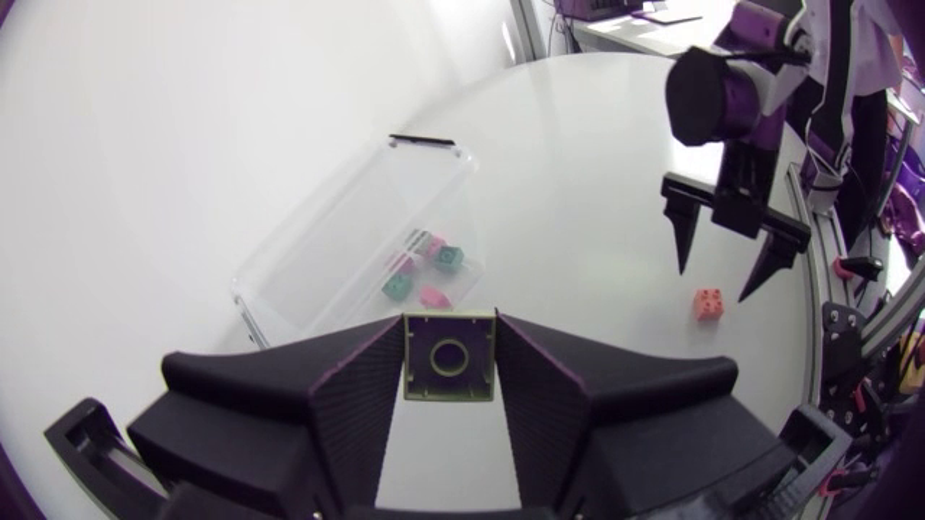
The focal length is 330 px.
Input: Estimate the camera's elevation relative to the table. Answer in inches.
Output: 14.0 inches
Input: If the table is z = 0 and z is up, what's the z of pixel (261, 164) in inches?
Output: 7.2 inches
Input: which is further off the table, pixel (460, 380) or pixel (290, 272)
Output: pixel (460, 380)
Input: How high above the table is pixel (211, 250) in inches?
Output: 5.5 inches
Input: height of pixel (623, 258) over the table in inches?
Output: 0.0 inches
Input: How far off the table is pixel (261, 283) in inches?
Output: 5.8 inches
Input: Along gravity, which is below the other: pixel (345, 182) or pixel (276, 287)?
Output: pixel (276, 287)
